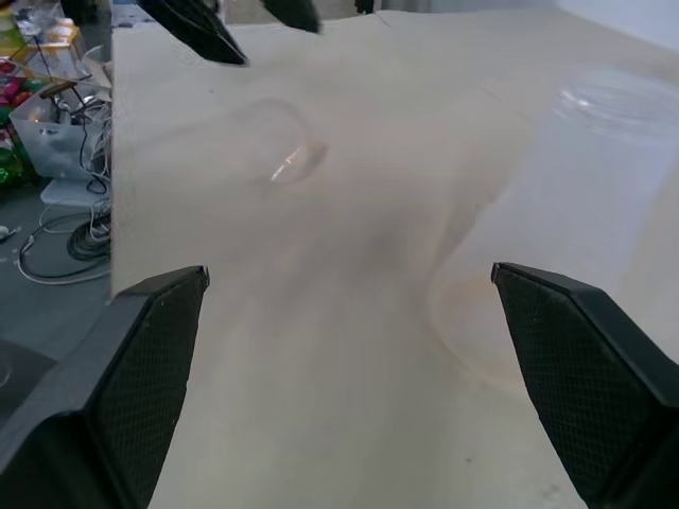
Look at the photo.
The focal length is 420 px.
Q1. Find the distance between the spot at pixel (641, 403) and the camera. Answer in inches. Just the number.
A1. 2.3

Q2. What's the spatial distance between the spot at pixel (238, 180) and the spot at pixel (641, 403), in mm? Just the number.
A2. 319

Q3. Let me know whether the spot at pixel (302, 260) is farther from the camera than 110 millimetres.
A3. Yep.

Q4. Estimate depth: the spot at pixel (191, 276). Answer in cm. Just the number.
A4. 9.8

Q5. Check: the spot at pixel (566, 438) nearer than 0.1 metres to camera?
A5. Yep.

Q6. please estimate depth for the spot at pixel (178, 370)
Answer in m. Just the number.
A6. 0.080

